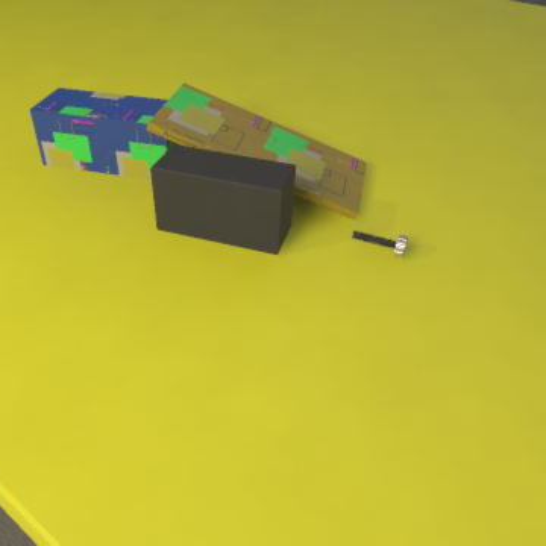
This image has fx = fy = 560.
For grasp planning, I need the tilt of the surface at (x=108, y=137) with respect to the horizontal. about 90 degrees
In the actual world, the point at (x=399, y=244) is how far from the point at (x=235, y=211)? about 10 centimeters
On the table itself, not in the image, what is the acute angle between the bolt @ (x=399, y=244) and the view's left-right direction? about 22 degrees
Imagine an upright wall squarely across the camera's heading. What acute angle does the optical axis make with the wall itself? about 50 degrees
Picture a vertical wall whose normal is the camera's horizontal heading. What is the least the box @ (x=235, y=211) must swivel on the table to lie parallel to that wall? about 16 degrees
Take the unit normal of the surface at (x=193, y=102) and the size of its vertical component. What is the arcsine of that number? about 72 degrees
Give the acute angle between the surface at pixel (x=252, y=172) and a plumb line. about 90 degrees
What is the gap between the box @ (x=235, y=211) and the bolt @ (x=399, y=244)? about 4 centimeters
